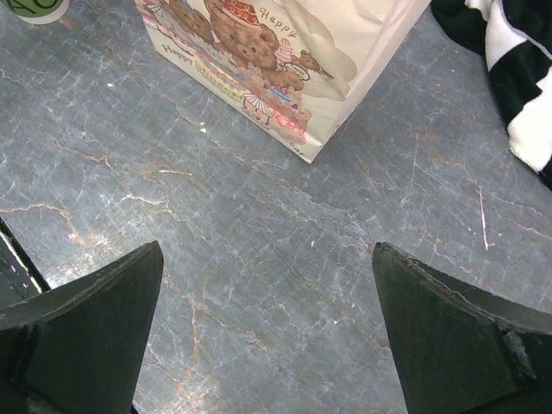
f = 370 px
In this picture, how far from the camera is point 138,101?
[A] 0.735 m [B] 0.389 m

B

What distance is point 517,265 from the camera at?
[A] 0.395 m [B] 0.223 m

A

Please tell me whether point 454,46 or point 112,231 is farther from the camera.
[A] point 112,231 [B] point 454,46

B

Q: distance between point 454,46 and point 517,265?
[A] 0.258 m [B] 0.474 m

A

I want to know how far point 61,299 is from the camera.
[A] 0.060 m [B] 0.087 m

B

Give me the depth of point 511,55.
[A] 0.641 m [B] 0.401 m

B

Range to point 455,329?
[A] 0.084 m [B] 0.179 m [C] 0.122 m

A

